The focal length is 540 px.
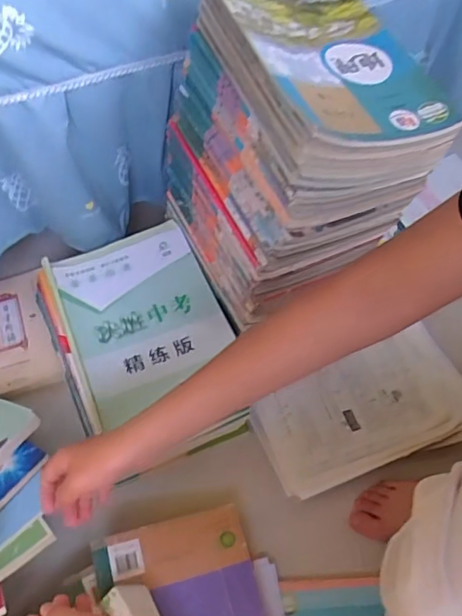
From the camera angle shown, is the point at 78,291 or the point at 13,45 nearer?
the point at 13,45

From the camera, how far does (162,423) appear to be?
1.471ft

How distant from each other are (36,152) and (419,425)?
632 mm

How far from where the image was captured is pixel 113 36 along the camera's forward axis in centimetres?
64.1

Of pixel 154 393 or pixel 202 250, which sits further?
pixel 202 250

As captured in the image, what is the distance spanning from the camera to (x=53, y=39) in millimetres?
607

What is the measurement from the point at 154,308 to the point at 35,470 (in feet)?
0.838

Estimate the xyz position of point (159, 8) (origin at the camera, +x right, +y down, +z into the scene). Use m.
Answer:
(-0.083, -0.345, 0.642)

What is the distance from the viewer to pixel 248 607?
637 millimetres

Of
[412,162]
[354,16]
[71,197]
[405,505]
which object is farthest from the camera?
[71,197]

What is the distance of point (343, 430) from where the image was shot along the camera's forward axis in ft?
2.511

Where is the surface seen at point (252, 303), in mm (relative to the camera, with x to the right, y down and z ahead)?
(26, -6, 667)

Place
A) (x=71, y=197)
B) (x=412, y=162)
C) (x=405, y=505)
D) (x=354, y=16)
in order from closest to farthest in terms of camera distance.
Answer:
(x=412, y=162)
(x=354, y=16)
(x=405, y=505)
(x=71, y=197)

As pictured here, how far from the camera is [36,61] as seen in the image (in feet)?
1.991

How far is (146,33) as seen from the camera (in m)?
0.655

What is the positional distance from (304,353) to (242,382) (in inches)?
2.19

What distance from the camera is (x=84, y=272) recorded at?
767mm

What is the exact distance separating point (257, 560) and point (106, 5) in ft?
2.235

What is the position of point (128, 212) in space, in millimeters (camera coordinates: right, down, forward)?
(-161, -149, 853)

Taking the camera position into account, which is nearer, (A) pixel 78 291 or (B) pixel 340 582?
(B) pixel 340 582

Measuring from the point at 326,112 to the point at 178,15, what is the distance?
264 mm

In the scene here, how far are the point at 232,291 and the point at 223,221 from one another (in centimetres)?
9.3

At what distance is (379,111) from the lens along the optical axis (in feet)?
1.779
